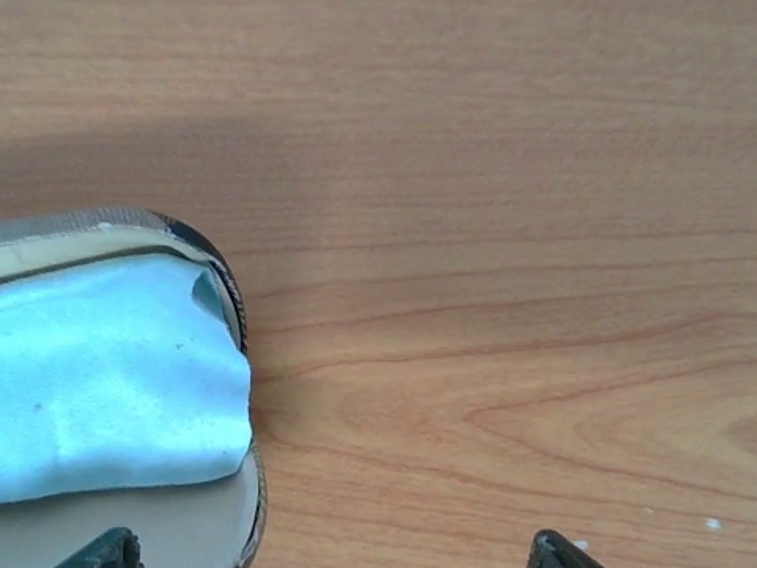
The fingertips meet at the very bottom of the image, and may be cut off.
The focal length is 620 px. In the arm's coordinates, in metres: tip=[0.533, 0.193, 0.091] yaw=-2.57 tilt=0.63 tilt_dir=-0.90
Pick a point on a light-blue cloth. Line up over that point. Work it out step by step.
Light-blue cloth: at (93, 376)
Where the gripper would land: (352, 501)
Offset right in the image ≈ -0.064 m
Offset up in the image ≈ 0.033 m
Image right, in the arm's axes = (cos(yaw), sin(yaw)) = (cos(-2.57), sin(-2.57)) = (-0.841, -0.541)
Image up, in the arm's axes = (-sin(yaw), cos(yaw)) = (0.541, -0.841)
Move = offset right * image right + offset up * image up = -0.064 * (-0.841, -0.541) + 0.033 * (0.541, -0.841) = (0.072, 0.007) m
Target = tip + move = (0.533, 0.193) + (0.072, 0.007) = (0.605, 0.200) m
Length of the move = sqrt(0.072^2 + 0.007^2) = 0.072 m
Lined up before moving (within 0.02 m)? 0.072 >= 0.02, so no
